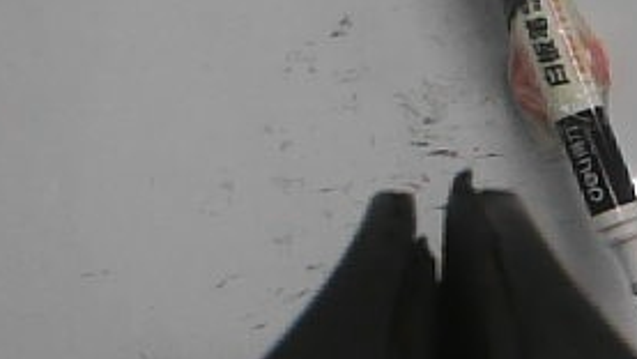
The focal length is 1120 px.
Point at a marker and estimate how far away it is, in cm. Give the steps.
Location: (557, 56)
Edge pixels: (518, 102), (608, 76)
Apparent span = sqrt((608 - 518)^2 + (102 - 76)^2) = 94 px
True span ≈ 2.7 cm
Depth = focal length * true span / apparent span = 1120 * 2.7 / 94 = 32.2 cm
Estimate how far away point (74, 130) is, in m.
0.35
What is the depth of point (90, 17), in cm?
35.5
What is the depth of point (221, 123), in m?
0.35
